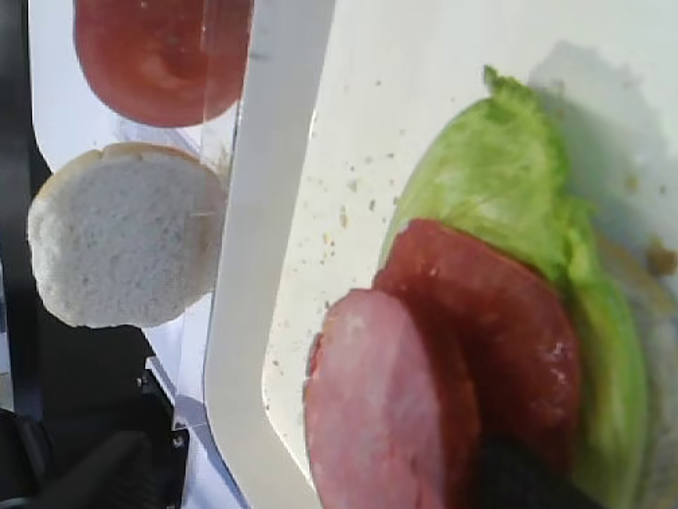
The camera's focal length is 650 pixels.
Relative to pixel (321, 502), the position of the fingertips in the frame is higher.
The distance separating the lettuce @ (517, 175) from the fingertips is 66 mm.
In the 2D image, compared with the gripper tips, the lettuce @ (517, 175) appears higher.
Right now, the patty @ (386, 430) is 13 mm from the gripper tips.
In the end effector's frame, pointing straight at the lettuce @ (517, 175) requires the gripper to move up.
